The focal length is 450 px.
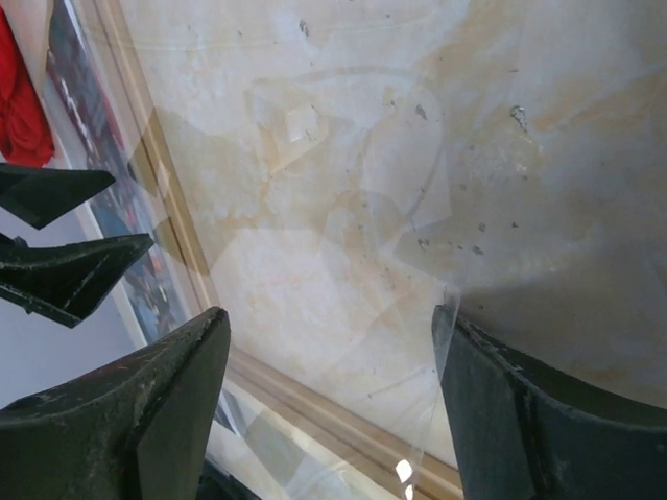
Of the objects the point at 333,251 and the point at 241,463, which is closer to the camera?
the point at 333,251

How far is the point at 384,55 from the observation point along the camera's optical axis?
0.131m

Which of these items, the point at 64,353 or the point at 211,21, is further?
the point at 64,353

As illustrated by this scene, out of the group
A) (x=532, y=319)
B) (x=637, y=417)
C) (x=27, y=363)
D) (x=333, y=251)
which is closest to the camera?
(x=637, y=417)

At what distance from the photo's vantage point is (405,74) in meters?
0.127

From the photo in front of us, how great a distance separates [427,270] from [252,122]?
10.8 cm

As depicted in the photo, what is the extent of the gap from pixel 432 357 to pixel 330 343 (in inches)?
2.68

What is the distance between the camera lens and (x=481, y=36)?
0.347 feet

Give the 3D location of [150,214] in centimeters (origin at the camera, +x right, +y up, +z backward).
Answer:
(-14.9, 2.9, -37.1)

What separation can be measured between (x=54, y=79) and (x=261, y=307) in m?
0.386

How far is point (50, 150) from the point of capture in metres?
0.681

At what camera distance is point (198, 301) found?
341mm

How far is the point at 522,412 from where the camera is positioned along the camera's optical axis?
3.16 inches

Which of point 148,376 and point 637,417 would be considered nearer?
point 637,417

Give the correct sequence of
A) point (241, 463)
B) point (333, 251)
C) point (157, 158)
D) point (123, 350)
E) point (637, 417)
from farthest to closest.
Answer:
1. point (123, 350)
2. point (241, 463)
3. point (157, 158)
4. point (333, 251)
5. point (637, 417)

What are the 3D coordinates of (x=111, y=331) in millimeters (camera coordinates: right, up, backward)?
(-392, -144, -800)

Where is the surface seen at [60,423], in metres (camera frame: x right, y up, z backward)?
(-0.037, -0.023, -0.061)

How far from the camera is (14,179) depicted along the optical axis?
0.352 m

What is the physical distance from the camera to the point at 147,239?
0.352 metres

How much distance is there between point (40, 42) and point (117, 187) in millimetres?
215

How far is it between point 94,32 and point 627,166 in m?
0.357

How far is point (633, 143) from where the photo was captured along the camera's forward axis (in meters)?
0.089
